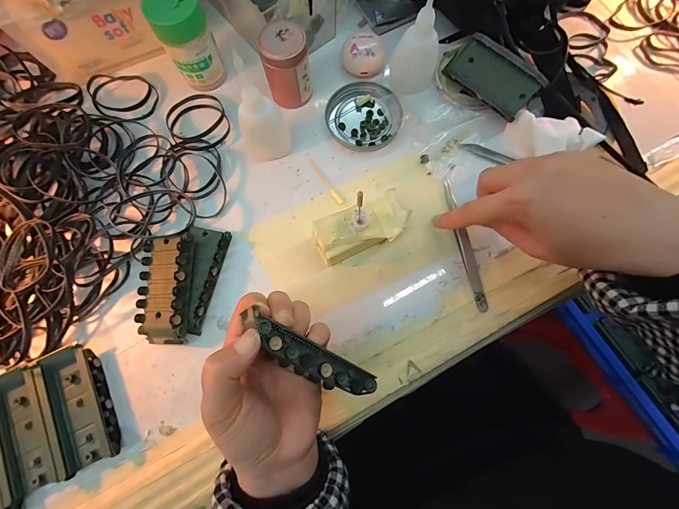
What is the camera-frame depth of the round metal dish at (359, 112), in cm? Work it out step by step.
Edge pixels: (324, 116), (402, 116)
Physical size across the view ~ 8.3 cm
Apparent size = 402 - 324 = 78 px
Focal length ~ 310 px
Depth = focal length * physical size / apparent size = 310 * 8.3 / 78 = 33.0 cm
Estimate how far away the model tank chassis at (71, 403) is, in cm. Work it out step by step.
Edge pixels: (59, 349), (96, 461)
Physical size across the view ~ 9.9 cm
Apparent size = sqrt((96 - 59)**2 + (461 - 349)**2) = 118 px
Depth = focal length * physical size / apparent size = 310 * 9.9 / 118 = 26.0 cm
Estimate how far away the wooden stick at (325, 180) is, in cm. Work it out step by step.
Edge pixels: (309, 161), (341, 204)
Physical size across the view ~ 5.4 cm
Apparent size = sqrt((341 - 309)**2 + (204 - 161)**2) = 54 px
Depth = focal length * physical size / apparent size = 310 * 5.4 / 54 = 31.0 cm
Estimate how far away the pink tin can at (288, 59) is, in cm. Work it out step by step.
Edge pixels: (280, 20), (291, 108)
Physical size across the view ~ 8.9 cm
Apparent size = sqrt((291 - 280)**2 + (108 - 20)**2) = 89 px
Depth = focal length * physical size / apparent size = 310 * 8.9 / 89 = 31.0 cm
